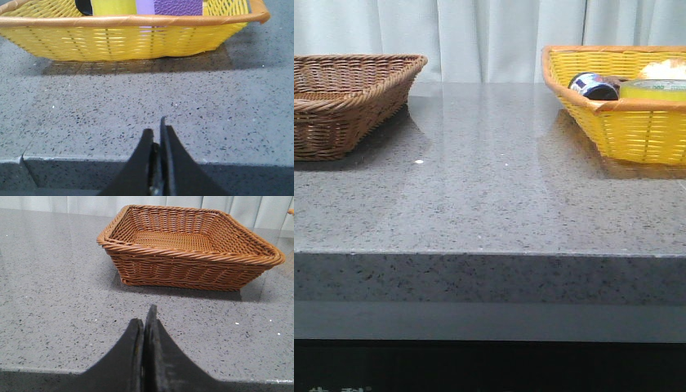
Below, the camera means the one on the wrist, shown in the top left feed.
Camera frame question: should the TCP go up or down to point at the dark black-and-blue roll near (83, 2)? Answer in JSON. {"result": "up"}
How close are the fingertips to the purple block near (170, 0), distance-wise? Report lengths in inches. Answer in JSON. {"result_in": 7.3}
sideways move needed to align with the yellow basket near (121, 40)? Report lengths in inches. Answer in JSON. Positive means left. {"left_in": 1.5}
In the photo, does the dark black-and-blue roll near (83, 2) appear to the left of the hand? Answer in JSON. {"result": true}
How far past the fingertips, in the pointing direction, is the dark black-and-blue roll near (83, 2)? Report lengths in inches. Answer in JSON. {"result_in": 12.8}
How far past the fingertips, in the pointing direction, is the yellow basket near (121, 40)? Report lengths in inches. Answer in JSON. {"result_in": 6.4}
